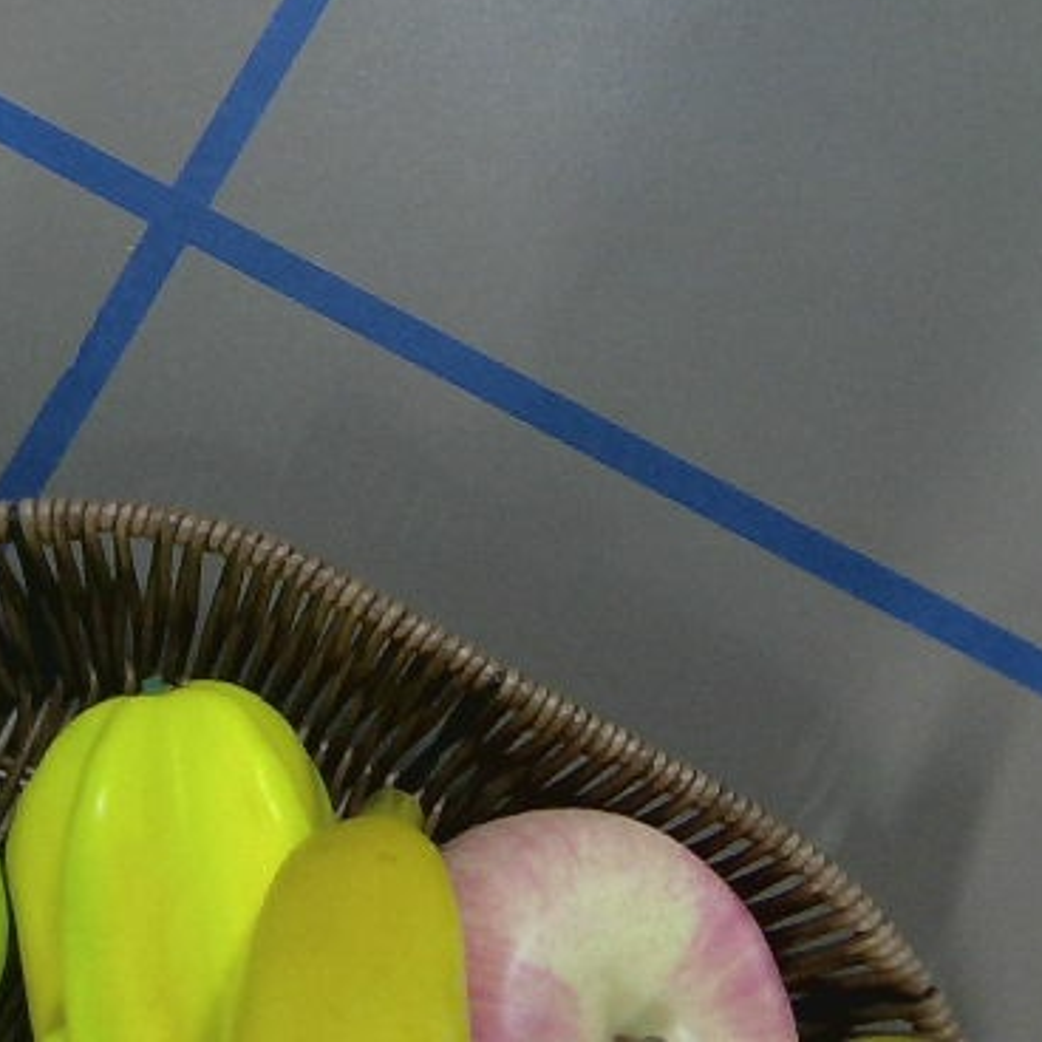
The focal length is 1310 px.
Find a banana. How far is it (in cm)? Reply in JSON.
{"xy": [355, 958], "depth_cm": 19.5}
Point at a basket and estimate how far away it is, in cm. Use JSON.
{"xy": [41, 604], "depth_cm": 27.2}
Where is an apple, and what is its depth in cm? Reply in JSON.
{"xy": [607, 935], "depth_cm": 22.6}
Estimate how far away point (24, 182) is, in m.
0.312
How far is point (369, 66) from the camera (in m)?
0.321
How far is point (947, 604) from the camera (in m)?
0.313
